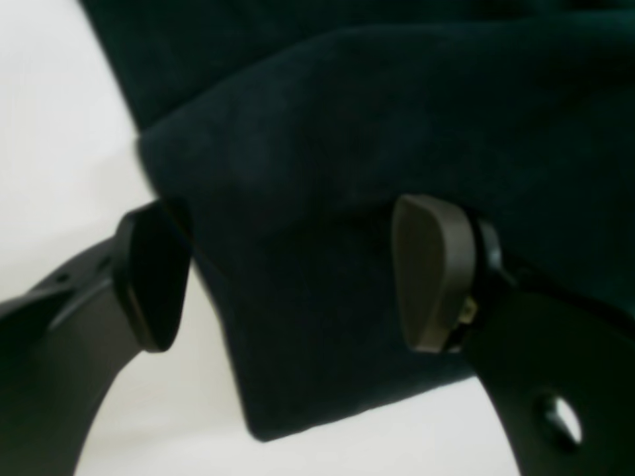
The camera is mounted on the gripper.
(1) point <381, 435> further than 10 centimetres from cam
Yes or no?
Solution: yes
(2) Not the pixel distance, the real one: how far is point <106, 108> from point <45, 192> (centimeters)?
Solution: 4.7
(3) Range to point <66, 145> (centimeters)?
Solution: 14.6
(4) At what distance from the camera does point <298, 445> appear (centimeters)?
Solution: 16.0
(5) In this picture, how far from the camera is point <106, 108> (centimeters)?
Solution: 14.1
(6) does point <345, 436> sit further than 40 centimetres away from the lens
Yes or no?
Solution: no
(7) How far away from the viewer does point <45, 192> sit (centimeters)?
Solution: 15.1
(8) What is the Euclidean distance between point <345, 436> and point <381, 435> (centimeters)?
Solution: 1.5
